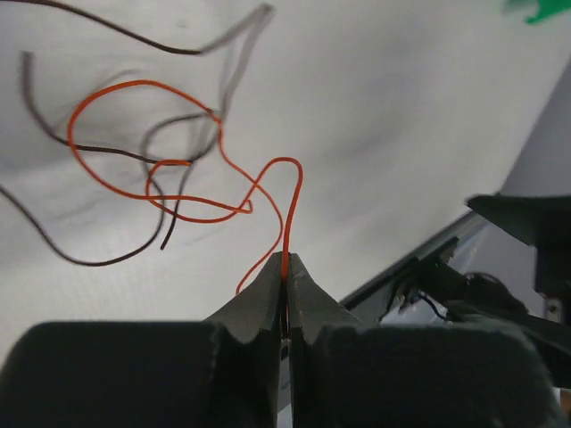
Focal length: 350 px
Tell me the distance from the viewpoint to the point at <515, 292>. Measure in cm. A rough figure will do. Leave out the unit.
=> 82
Tell me the distance from the viewpoint to the point at <269, 33>. Measure in cm. A rough figure will do. Leave out the unit.
=> 17
Tell me the distance from the viewpoint to the point at <4, 304>. Measure in cm. A rough figure will do. Leave out the unit.
=> 15
Tell me the distance from the viewpoint to the point at <193, 238>. Measure in cm. A rough figure will do. Leave out the unit.
=> 21
Tell me the distance from the viewpoint to the point at <270, 243>. Measure in cm. A rough figure will do. Leave out the unit.
=> 27
